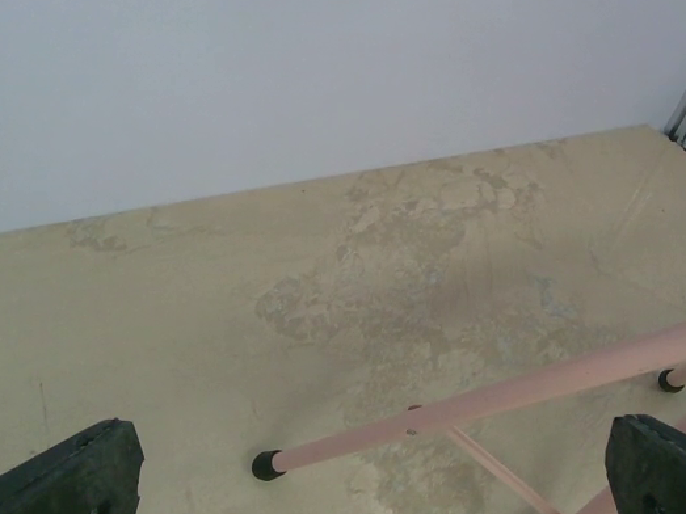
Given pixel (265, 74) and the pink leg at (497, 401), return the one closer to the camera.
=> The pink leg at (497, 401).
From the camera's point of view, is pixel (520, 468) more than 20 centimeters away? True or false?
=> True.
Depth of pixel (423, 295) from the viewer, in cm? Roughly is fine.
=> 50 centimeters.
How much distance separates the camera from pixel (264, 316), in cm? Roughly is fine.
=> 47 centimeters.
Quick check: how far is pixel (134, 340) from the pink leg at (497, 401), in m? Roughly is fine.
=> 0.33 meters.
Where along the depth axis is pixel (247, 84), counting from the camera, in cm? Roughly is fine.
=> 51 centimeters.
